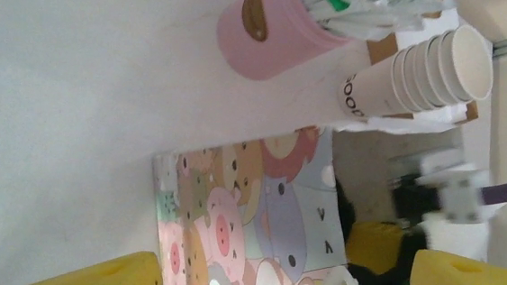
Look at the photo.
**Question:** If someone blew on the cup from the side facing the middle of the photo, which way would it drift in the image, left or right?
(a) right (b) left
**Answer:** a

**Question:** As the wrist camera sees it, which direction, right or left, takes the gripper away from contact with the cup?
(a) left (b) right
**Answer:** a

